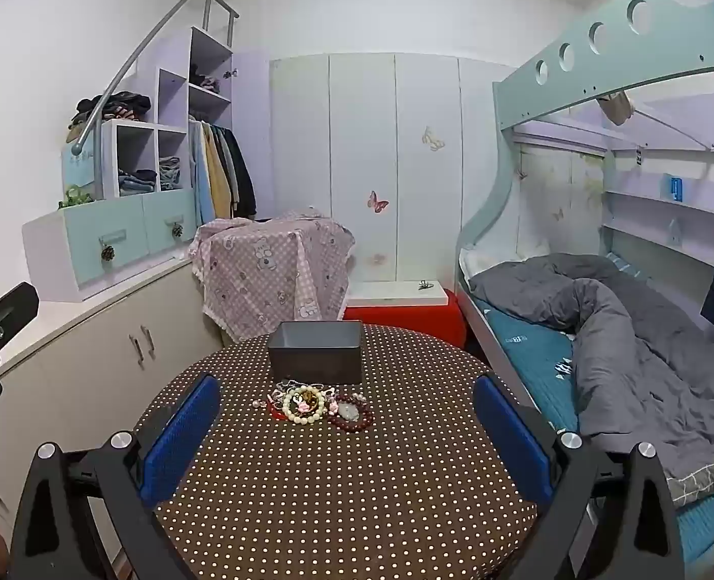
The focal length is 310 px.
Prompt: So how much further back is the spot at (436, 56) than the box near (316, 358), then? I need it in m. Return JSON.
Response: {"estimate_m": 1.01}

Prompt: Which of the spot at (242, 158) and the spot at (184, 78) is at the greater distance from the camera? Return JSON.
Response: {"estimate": "spot at (242, 158)"}

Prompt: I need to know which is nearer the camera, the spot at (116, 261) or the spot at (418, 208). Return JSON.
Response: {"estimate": "spot at (116, 261)"}

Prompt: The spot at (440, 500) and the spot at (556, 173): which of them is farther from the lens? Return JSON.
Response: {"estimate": "spot at (556, 173)"}

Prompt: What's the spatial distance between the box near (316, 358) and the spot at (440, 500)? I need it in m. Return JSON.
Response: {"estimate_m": 0.27}

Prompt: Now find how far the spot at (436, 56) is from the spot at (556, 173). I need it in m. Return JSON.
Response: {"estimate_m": 1.05}

